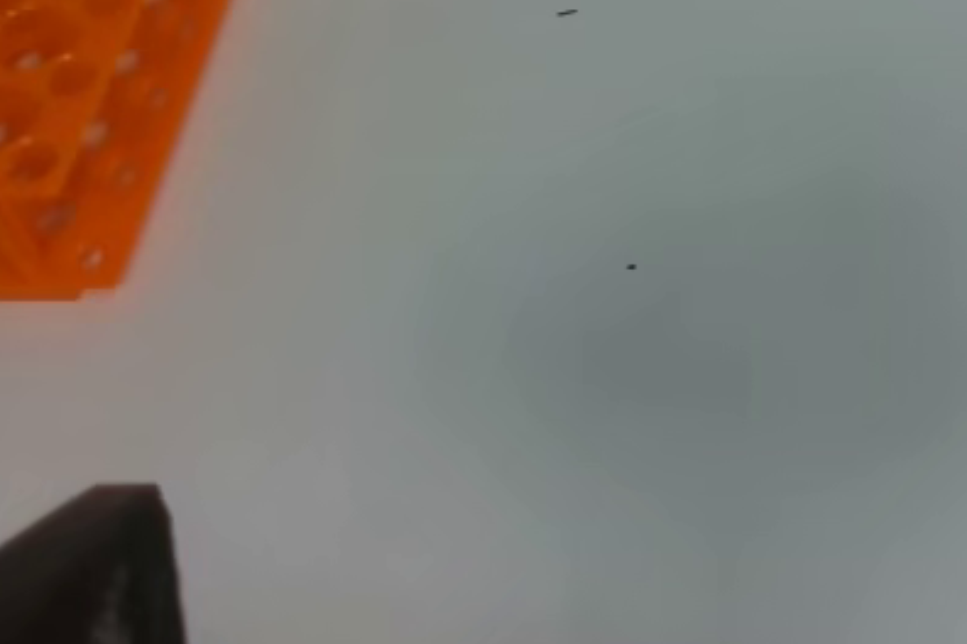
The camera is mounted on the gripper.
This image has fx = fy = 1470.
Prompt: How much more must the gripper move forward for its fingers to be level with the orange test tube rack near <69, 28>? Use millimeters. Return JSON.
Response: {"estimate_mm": 376}

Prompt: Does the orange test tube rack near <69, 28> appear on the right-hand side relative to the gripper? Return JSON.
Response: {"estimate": false}

